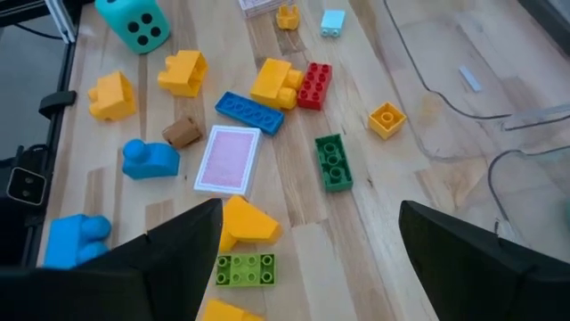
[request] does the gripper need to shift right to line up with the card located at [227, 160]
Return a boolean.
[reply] false
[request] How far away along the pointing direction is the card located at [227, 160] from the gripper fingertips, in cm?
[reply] 24.2 cm.
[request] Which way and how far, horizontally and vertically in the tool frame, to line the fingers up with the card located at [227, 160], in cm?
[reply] Left: 8.3 cm, down: 6.9 cm.
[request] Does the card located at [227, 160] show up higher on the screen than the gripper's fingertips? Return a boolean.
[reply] True.
